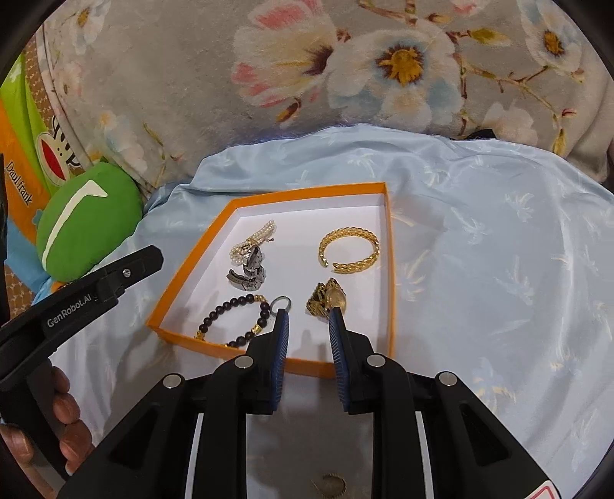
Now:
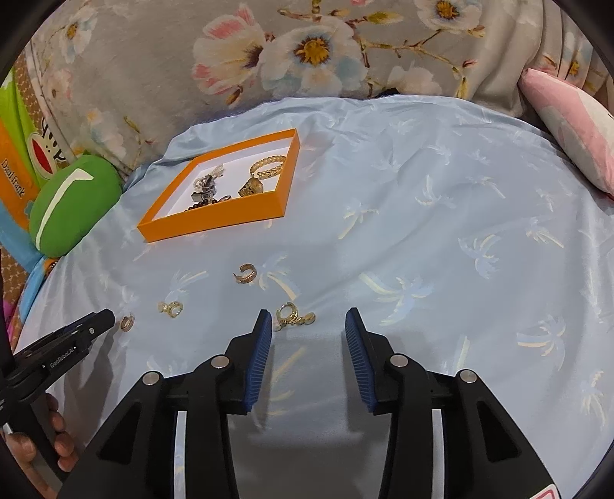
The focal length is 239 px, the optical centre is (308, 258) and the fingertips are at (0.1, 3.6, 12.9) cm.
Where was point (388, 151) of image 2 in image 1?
[514, 252]
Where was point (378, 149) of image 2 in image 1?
[501, 246]
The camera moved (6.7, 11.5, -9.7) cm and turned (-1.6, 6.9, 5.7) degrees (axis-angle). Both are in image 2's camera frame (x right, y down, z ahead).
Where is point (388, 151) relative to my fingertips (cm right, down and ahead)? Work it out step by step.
Same point in image 1: (514, 252)
Lens distortion: too large to triangulate
Depth by eye: about 28.5 cm
Right of the camera: about 10.8 cm
Down from the camera: about -14.3 cm
From the fingertips = (right, down, depth) - fingertips = (10.8, -14.3, 28.5) - (0.1, 3.6, 12.9) = (10.7, -17.9, 15.6) cm
Is that point where the fingertips would close? no
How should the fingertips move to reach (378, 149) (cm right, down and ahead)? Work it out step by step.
Same point in image 1: (501, 246)
Lens distortion: too large to triangulate
Depth by eye: about 29.3 cm
Right of the camera: about 9.6 cm
Down from the camera: about -14.8 cm
From the fingertips = (right, down, depth) - fingertips = (9.6, -14.8, 29.3) - (0.1, 3.6, 12.9) = (9.5, -18.4, 16.4) cm
Is that point where the fingertips would close? no
